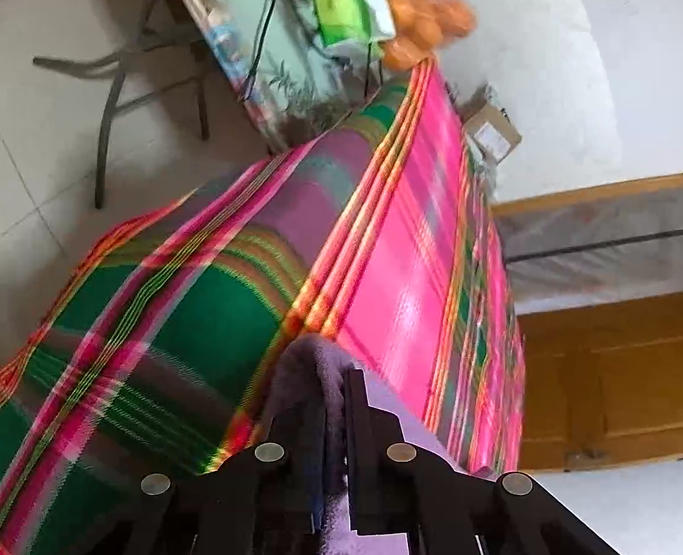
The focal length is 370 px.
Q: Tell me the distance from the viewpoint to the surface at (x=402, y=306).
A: 0.226 meters
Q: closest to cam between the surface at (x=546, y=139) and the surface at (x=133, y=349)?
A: The surface at (x=133, y=349)
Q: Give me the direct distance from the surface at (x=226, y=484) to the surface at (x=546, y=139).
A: 1.510 meters
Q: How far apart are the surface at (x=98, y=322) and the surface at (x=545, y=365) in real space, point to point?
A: 1.887 meters
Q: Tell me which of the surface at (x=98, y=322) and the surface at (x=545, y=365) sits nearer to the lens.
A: The surface at (x=98, y=322)
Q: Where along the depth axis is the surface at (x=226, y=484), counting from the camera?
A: 0.065 meters
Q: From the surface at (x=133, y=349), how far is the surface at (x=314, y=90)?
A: 0.404 meters
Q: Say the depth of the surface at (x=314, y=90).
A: 0.411 meters
